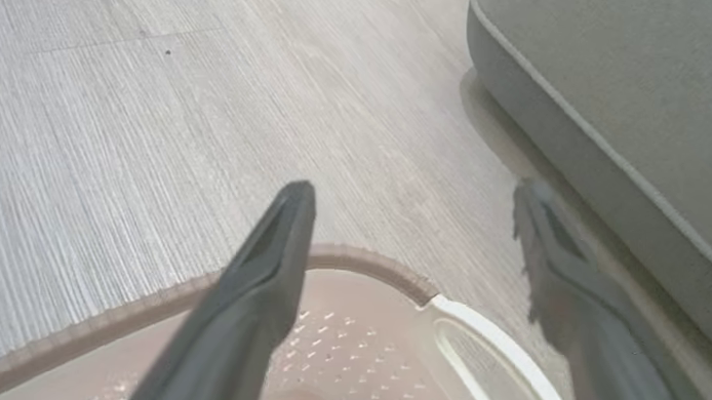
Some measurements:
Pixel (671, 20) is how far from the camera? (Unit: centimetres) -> 33.8 centimetres from the camera.
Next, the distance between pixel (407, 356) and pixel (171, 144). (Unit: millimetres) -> Somewhere around 293 millimetres.
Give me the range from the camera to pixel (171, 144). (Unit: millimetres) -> Its depth is about 462 millimetres.
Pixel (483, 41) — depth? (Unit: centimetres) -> 50.9 centimetres.
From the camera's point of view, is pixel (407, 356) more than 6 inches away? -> yes
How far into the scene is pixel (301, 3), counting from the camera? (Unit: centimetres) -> 62.3 centimetres from the camera.
